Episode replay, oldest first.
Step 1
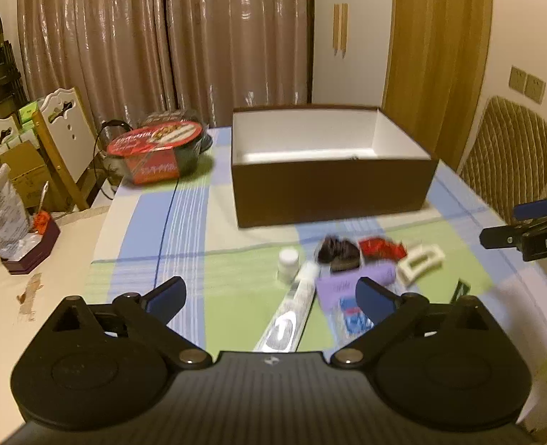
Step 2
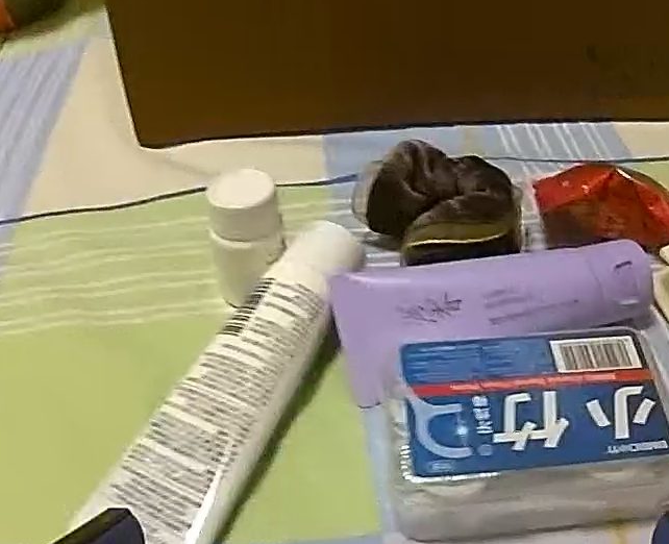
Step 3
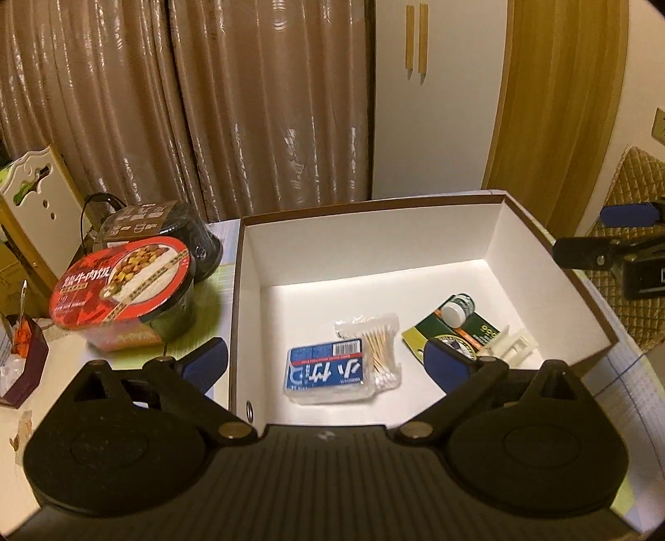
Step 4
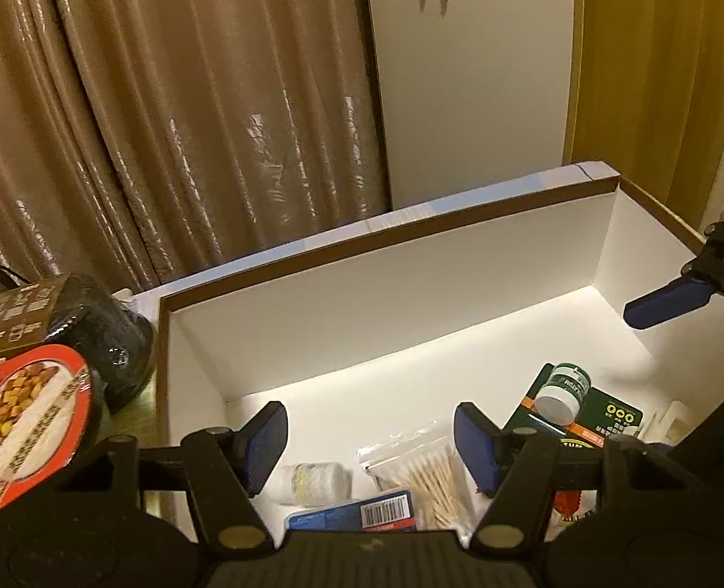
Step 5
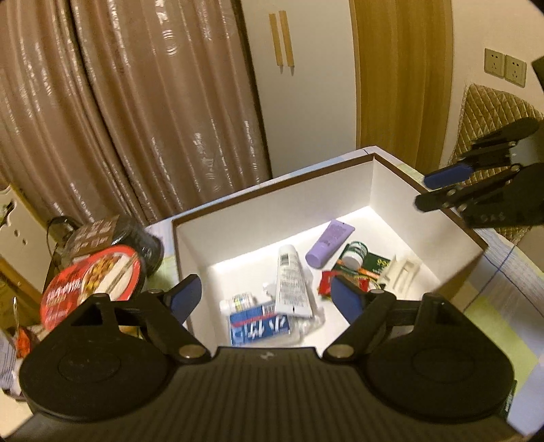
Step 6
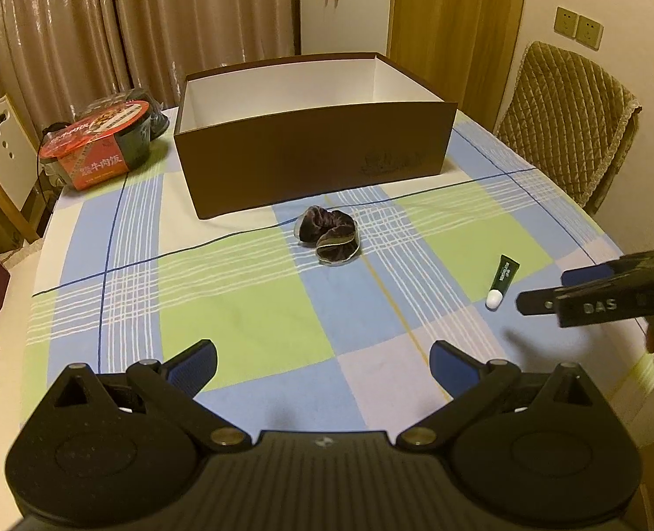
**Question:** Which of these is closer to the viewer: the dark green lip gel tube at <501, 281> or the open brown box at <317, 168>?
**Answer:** The dark green lip gel tube.

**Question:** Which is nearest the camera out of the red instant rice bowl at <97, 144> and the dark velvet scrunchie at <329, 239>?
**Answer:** The dark velvet scrunchie.

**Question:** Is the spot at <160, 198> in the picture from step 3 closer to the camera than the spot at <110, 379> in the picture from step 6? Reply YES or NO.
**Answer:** NO.

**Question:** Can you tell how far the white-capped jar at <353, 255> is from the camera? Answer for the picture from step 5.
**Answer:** 0.350 meters.

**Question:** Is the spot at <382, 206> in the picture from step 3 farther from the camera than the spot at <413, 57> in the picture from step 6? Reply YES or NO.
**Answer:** NO.

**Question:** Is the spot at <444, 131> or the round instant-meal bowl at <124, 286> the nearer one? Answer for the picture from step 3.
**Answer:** The round instant-meal bowl at <124, 286>.

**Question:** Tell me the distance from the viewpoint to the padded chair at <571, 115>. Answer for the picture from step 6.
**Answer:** 0.645 meters.

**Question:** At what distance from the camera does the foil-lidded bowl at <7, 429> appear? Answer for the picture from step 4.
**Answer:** 0.213 meters.

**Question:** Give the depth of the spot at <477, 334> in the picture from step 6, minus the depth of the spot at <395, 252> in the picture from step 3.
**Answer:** -0.123 meters.

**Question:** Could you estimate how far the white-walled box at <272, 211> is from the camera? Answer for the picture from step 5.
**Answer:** 0.384 meters.

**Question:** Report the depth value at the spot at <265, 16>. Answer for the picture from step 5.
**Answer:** 0.782 meters.

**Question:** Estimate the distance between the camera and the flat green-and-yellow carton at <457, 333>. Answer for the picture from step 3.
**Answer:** 0.340 meters.

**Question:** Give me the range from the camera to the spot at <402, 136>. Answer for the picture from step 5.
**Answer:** 0.711 meters.

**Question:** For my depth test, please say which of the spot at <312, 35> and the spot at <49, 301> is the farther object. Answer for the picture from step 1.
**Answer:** The spot at <312, 35>.

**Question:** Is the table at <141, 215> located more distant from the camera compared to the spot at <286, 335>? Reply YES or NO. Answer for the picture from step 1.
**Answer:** YES.

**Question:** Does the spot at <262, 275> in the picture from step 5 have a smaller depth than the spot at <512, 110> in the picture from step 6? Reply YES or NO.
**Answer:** YES.

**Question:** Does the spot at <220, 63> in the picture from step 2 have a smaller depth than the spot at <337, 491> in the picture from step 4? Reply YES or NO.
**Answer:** NO.

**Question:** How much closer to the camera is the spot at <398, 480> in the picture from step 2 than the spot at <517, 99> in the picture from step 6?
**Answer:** 0.598 meters.

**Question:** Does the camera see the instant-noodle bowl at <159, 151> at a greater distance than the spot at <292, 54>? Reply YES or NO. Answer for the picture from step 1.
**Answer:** NO.

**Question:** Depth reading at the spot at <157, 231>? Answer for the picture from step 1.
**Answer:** 0.419 meters.

